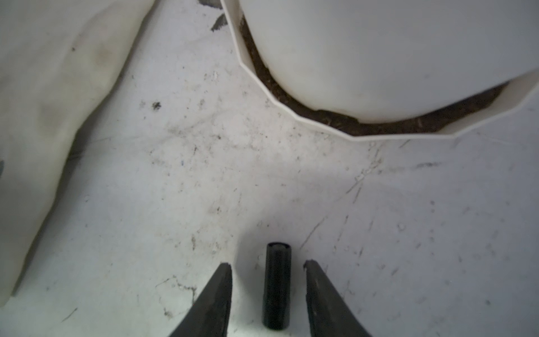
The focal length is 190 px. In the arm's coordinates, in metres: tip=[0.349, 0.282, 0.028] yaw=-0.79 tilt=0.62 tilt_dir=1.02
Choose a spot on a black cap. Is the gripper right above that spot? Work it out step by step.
Black cap: pixel (276, 305)
Where the gripper would land: (263, 271)
Error right in the picture: about 0.006 m
Error up in the picture: about -0.014 m
Picture right, in the arm's axes = (cos(yaw), sin(yaw)) = (cos(-0.79), sin(-0.79)) = (0.704, -0.710)
Picture up, in the arm's axes = (-sin(yaw), cos(yaw)) = (0.710, 0.704)
Move = error right * picture right + error up * picture up = 0.006 * (0.704, -0.710) + (-0.014) * (0.710, 0.704) = (-0.006, -0.014) m
New position = tip + move = (0.349, 0.282) + (-0.006, -0.014) = (0.343, 0.268) m
Distance to move = sqrt((-0.006)^2 + (-0.014)^2) = 0.015 m
Lined up (within 0.02 m)? 0.015 < 0.02, so yes
